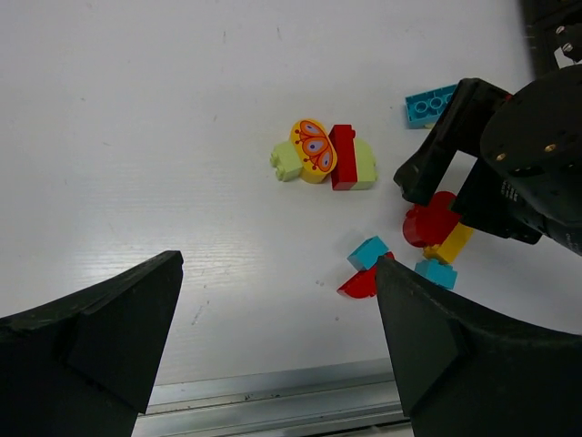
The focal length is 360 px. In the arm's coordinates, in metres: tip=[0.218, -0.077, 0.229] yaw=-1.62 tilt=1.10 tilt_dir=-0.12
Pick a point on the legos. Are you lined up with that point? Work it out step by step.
Legos: at (350, 159)
Where the gripper would land, going straight down: (255, 283)
Gap right in the image ≈ 0.093 m
Gap up in the image ≈ 0.125 m
Image right, in the arm's axes = (cos(yaw), sin(yaw)) = (cos(-1.62), sin(-1.62)) = (-0.049, -0.999)
Image up, in the arm's axes = (-sin(yaw), cos(yaw)) = (0.999, -0.049)
Move = gap right × image right + gap up × image up = 0.093 × (-0.049, -0.999) + 0.125 × (0.999, -0.049) = (0.120, -0.099) m
Target = tip + move = (0.218, -0.077) + (0.120, -0.099) = (0.338, -0.176) m
Length of the move = √(0.120² + (-0.099)²) = 0.156 m
Lined up (within 0.02 m)? 0.156 ≥ 0.02, so no
